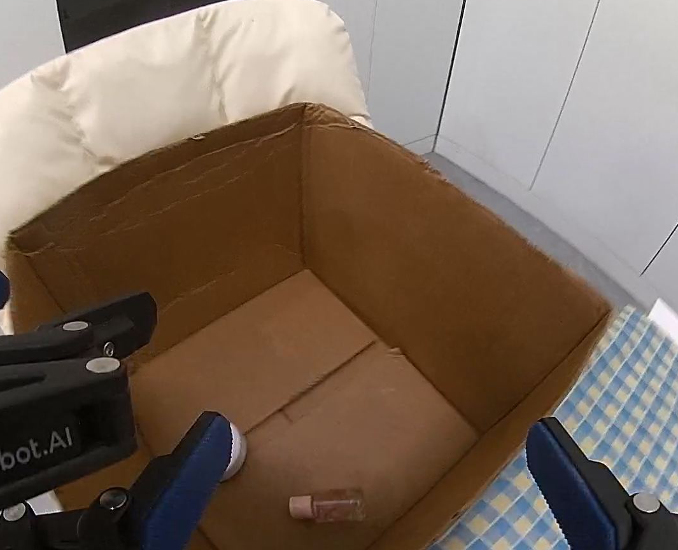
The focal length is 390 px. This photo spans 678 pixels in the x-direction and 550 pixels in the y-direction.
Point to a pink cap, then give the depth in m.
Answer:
[301,508], 0.275 m

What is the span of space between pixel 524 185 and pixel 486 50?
467 mm

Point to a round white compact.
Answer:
[235,455]

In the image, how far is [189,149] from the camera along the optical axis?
0.280 metres

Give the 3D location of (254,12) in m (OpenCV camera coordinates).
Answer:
(-0.104, -0.305, 0.375)

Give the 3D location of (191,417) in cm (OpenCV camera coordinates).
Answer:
(-14.4, 13.3, 34.3)

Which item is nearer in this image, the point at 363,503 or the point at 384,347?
the point at 363,503

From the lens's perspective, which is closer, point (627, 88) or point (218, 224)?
point (218, 224)

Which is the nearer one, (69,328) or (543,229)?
(69,328)

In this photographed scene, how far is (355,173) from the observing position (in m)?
0.315

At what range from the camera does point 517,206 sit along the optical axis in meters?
1.235

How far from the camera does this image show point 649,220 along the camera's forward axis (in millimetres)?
849

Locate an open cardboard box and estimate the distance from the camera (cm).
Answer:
(438,240), 27.5 cm

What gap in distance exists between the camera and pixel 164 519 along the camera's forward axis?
67 millimetres

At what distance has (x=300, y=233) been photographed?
0.430 metres

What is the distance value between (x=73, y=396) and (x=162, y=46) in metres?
0.416

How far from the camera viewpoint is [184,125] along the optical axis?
1.263 ft

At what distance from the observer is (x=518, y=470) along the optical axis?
0.278 meters

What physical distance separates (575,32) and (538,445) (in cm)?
113.6

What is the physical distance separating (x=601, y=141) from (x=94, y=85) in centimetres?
113.9
